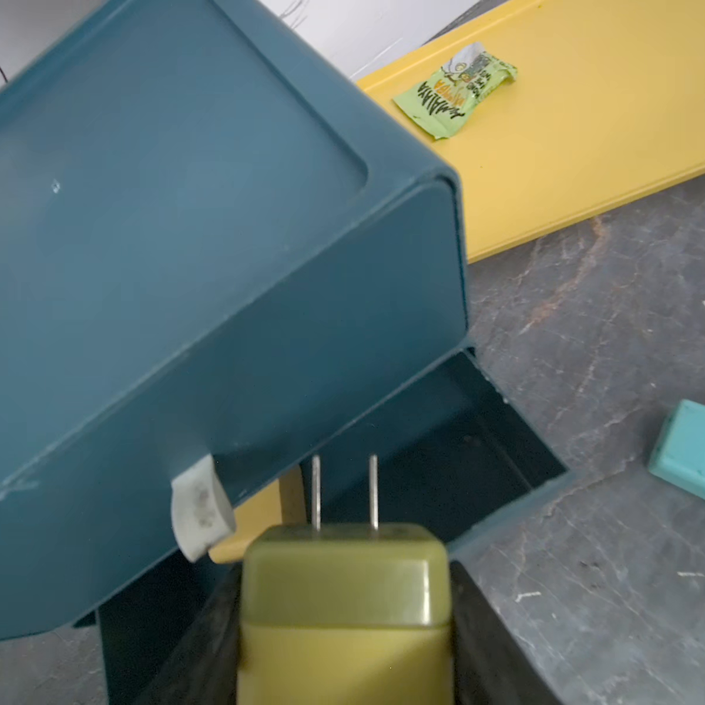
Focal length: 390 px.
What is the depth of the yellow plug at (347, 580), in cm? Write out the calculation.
Physical span ≈ 4.0 cm
Edge pixels: (242, 580), (449, 580)
Apparent span = 449 - 242 = 207 px
Distance from the camera = focal length * physical span / apparent span = 390 * 4.0 / 207 = 7.5 cm
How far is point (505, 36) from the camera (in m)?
0.404
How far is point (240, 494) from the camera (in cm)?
13.8
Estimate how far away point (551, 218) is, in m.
0.311
